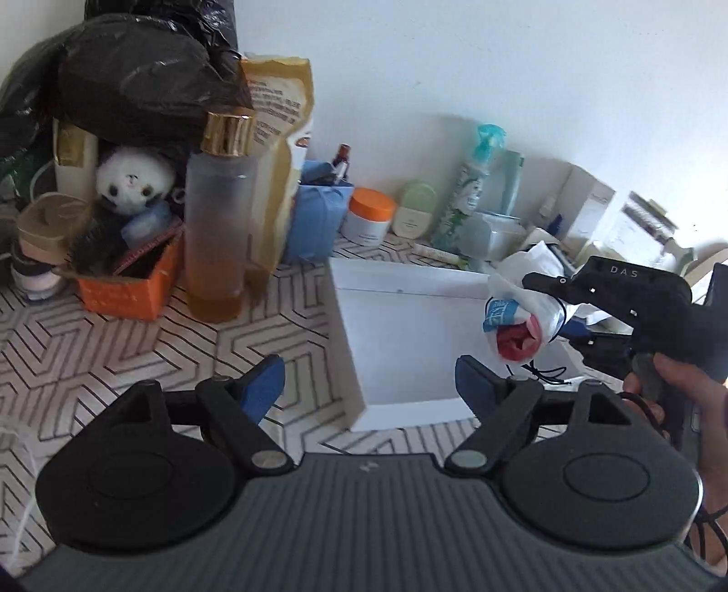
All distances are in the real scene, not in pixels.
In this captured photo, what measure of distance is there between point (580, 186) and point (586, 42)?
0.27 metres

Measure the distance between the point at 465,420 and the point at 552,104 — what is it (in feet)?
1.61

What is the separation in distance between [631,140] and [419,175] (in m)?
0.48

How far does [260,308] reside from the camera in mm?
322

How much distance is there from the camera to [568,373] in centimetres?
33.6

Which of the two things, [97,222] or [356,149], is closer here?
[97,222]

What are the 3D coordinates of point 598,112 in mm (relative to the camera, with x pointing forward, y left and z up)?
(453, -419, 306)

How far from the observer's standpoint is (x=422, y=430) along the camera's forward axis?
0.27 metres

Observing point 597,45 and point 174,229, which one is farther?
point 597,45

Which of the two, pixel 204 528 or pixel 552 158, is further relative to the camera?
pixel 552 158

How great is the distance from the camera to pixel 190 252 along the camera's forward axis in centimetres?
25.3

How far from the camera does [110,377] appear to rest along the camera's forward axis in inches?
8.10

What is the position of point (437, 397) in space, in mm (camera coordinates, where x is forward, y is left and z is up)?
(301, -66, -110)

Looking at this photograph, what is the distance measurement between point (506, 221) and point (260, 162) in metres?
0.38

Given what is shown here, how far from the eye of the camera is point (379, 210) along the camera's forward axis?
1.472 ft

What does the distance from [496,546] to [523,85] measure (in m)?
0.56

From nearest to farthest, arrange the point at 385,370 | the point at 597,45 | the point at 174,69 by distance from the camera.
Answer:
1. the point at 174,69
2. the point at 385,370
3. the point at 597,45

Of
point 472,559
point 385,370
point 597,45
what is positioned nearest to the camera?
point 472,559

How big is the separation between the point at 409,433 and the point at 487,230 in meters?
0.32

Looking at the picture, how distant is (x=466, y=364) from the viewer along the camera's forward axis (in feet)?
0.42

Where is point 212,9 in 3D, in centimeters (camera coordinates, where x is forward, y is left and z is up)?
(23.4, 15.8, 27.7)

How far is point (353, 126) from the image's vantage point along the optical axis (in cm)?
42.8

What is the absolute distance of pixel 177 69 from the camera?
20.6 centimetres
